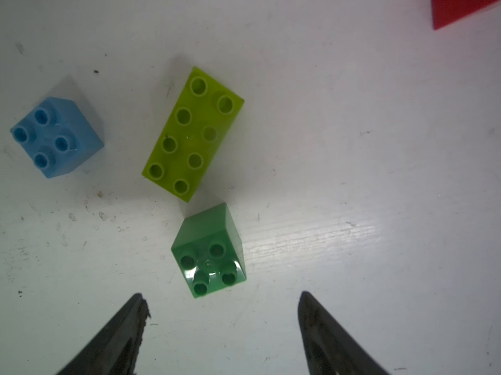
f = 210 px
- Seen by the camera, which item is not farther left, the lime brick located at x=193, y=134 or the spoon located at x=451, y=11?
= the spoon
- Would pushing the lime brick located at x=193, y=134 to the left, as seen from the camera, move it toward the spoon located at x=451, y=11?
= no
